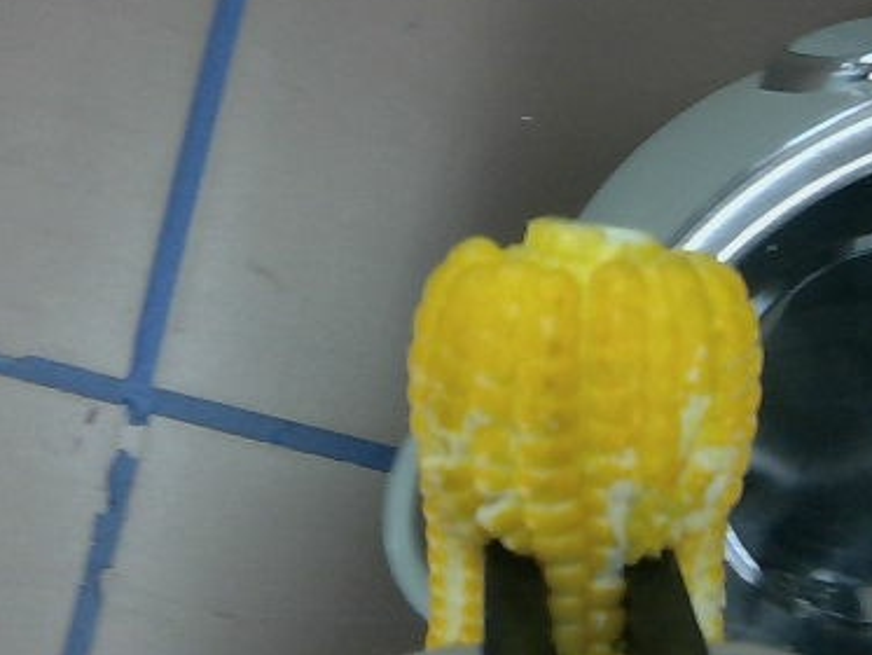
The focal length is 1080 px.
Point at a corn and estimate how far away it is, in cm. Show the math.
Location: (585, 359)
Edges: (422, 472), (724, 520)
Size in the image = √((724 − 422)² + (520 − 472)²) = 306 px
Real size ≈ 4.0 cm
Distance = focal length × real size / size in the image = 1080 × 4.0 / 306 = 14.1 cm
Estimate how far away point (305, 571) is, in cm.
39.9
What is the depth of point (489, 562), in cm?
14.9
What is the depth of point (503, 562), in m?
0.148
